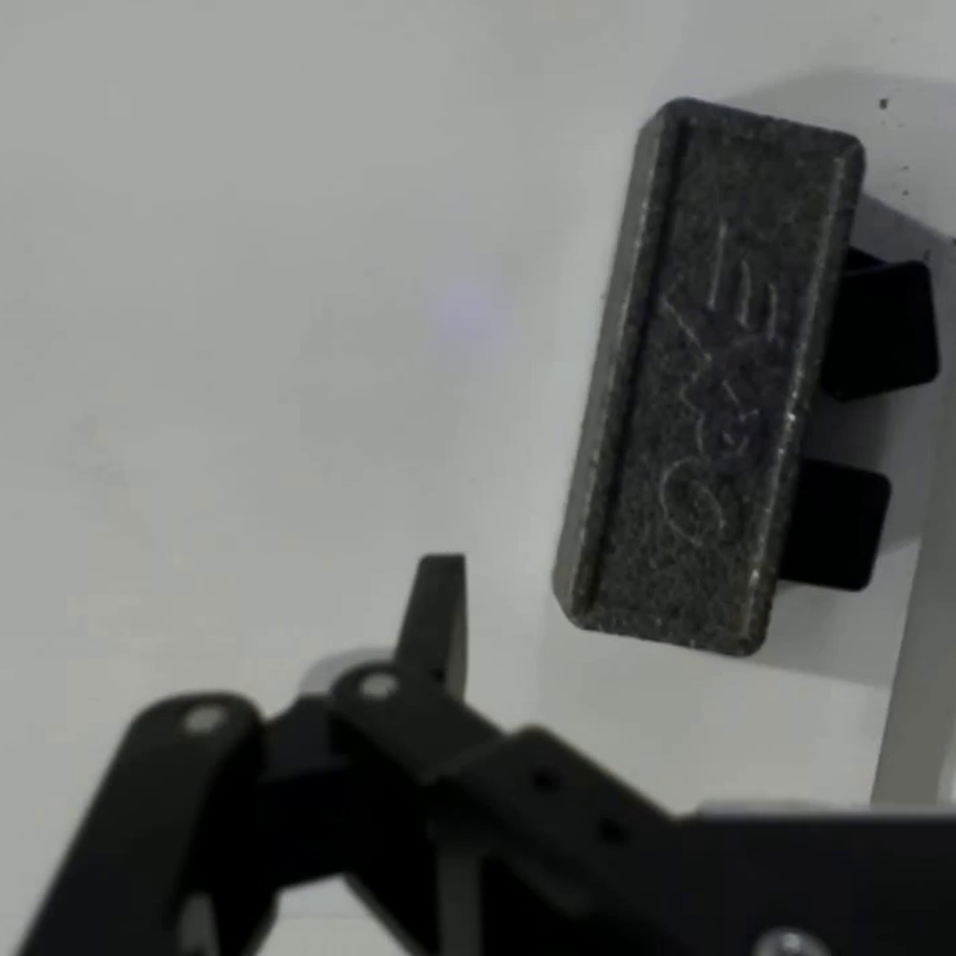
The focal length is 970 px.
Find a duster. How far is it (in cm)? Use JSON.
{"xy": [707, 387], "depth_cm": 22.8}
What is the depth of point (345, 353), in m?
0.238
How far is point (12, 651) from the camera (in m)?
0.229
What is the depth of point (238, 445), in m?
0.234
